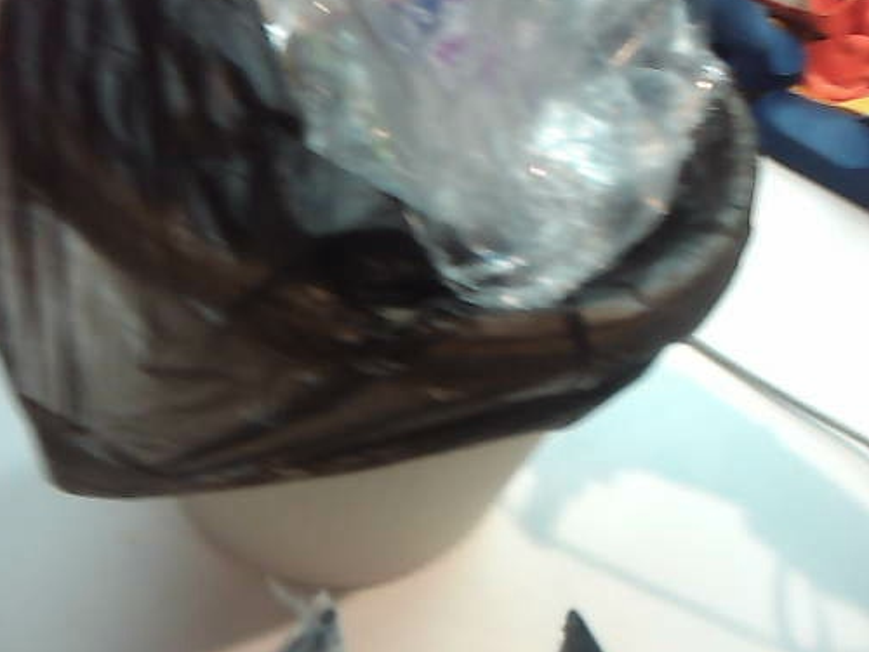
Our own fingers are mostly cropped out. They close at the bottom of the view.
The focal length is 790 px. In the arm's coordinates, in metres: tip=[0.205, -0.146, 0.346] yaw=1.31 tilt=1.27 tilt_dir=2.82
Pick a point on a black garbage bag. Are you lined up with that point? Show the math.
Black garbage bag: pixel (204, 331)
Going straight down, the gripper lands: below the picture
Gap right in the picture: about -0.058 m
Gap up in the picture: about 0.088 m
Picture right, in the arm's axes = (cos(yaw), sin(yaw)) = (cos(1.31), sin(1.31)) = (0.258, 0.966)
Picture up, in the arm's axes = (-sin(yaw), cos(yaw)) = (-0.966, 0.258)
Move = gap right * picture right + gap up * picture up = -0.058 * (0.258, 0.966) + 0.088 * (-0.966, 0.258) = (-0.100, -0.033) m
Target = tip + move = (0.205, -0.146) + (-0.100, -0.033) = (0.105, -0.179) m
Length of the move = sqrt((-0.100)^2 + (-0.033)^2) = 0.105 m
Lined up (within 0.02 m)? 0.105 >= 0.02, so no
